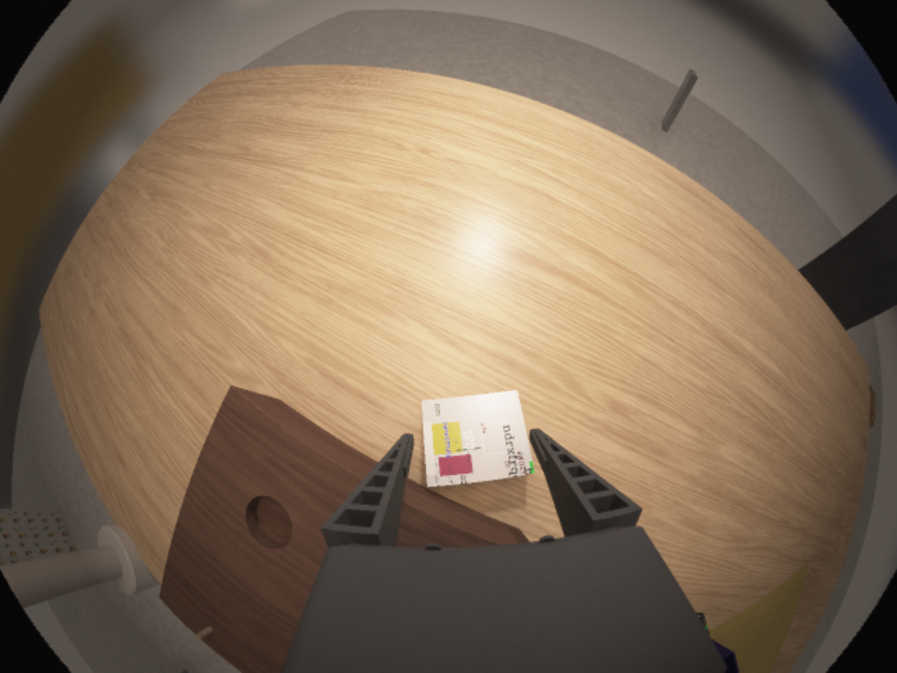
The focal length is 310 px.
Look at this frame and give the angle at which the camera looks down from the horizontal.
72 degrees.
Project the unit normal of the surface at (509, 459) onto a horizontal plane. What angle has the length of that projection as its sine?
19 degrees.
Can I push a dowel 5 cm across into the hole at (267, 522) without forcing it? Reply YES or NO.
NO.
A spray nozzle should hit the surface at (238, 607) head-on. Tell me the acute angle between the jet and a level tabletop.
90 degrees.
